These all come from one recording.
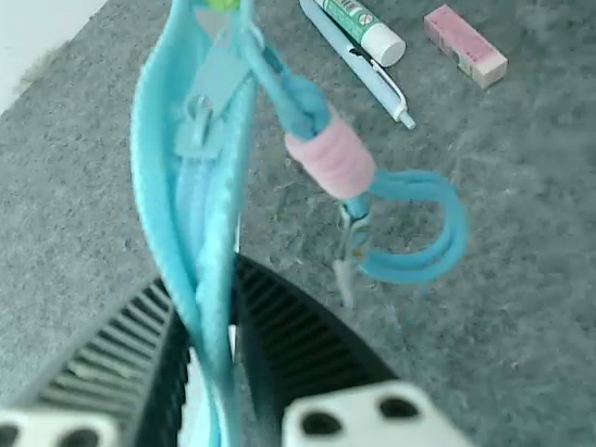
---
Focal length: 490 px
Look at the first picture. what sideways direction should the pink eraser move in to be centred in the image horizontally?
left
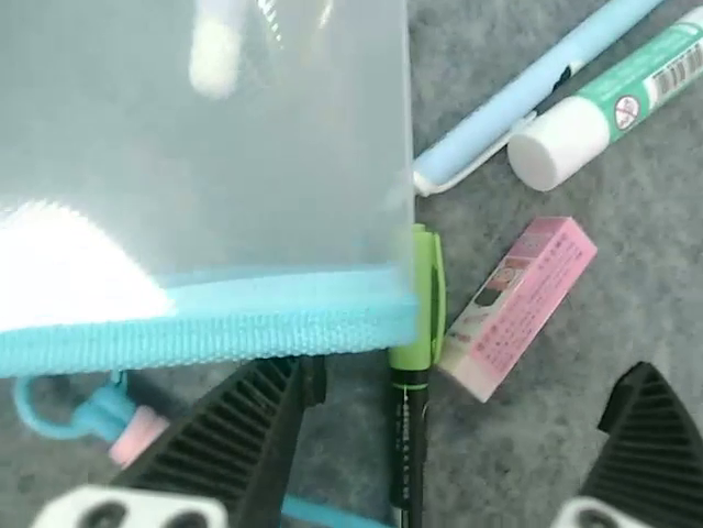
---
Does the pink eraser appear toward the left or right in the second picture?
right
